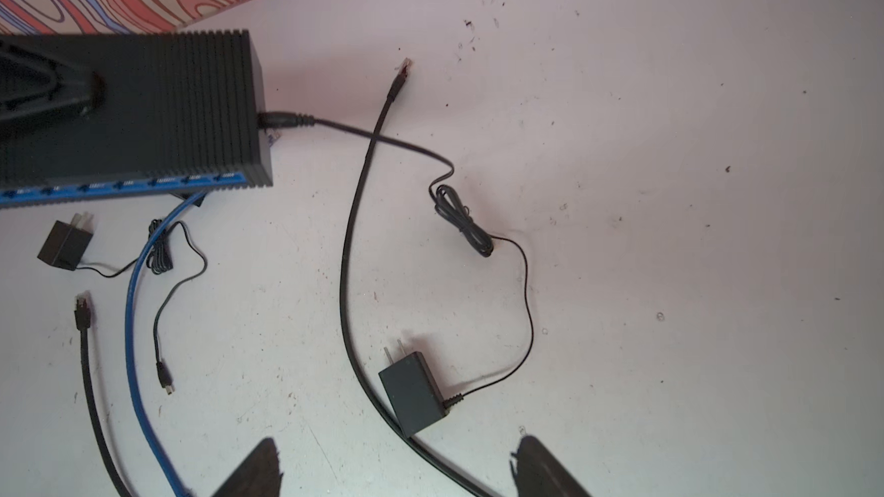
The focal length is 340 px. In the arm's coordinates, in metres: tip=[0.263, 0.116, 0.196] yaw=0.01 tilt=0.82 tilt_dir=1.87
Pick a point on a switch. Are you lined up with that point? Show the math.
Switch: at (164, 119)
Going straight down, the gripper lands at: (457, 405)
Error right in the image ≈ -0.106 m
Error up in the image ≈ 0.126 m
Image right, in the arm's axes = (cos(yaw), sin(yaw)) = (cos(0.01), sin(0.01)) = (1.000, 0.010)
Image up, in the arm's axes = (-sin(yaw), cos(yaw)) = (-0.010, 1.000)
Move = error right * image right + error up * image up = -0.106 * (1.000, 0.010) + 0.126 * (-0.010, 1.000) = (-0.107, 0.125) m
New position = tip + move = (0.263, 0.116) + (-0.107, 0.125) = (0.156, 0.241) m
Length of the move = sqrt((-0.107)^2 + 0.125^2) = 0.165 m
Lined up (within 0.02 m)? 0.165 >= 0.02, so no
